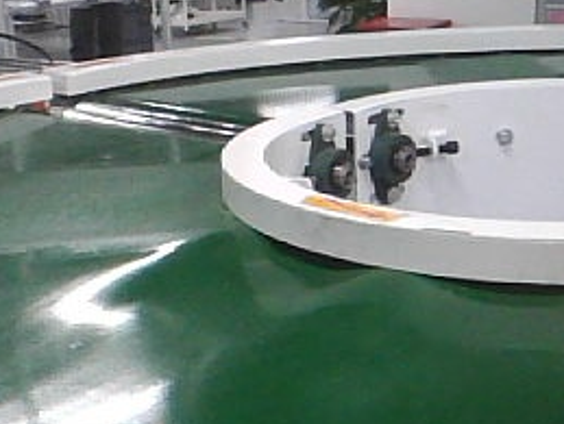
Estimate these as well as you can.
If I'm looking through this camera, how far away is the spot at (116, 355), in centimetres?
approx. 61.7 cm

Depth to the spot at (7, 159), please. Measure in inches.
approx. 43.9 in

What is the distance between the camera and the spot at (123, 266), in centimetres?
approx. 76.6 cm

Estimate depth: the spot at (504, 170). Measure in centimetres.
approx. 122.9 cm

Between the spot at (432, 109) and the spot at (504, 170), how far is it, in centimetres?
approx. 11.3 cm

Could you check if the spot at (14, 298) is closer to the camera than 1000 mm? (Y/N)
Y

